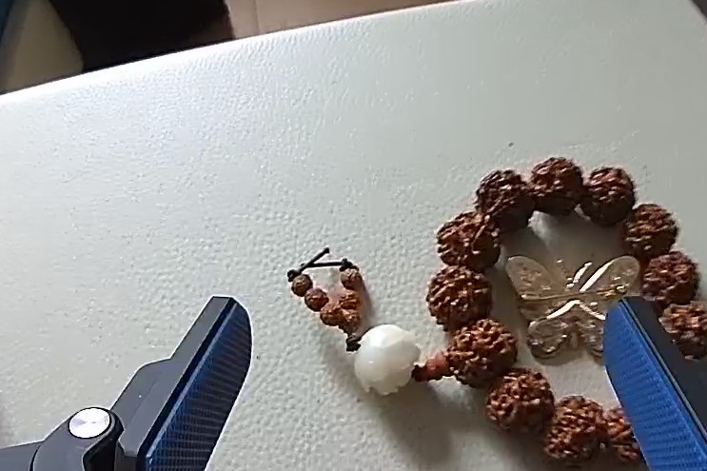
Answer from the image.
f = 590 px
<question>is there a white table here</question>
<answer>Yes</answer>
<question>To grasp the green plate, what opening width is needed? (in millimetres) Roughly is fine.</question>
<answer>Not in the image</answer>
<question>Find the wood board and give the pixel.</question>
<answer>Can't see any wood board</answer>
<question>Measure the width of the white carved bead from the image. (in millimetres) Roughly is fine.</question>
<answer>16 millimetres</answer>
